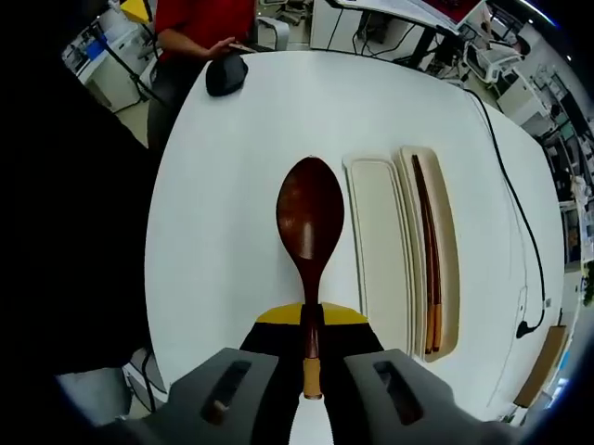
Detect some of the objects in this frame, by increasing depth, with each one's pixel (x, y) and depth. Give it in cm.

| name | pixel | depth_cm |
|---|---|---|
| brown wooden chopstick | [433, 328] | 15.1 |
| beige case lid | [380, 222] | 18.5 |
| black computer mouse | [225, 75] | 20.3 |

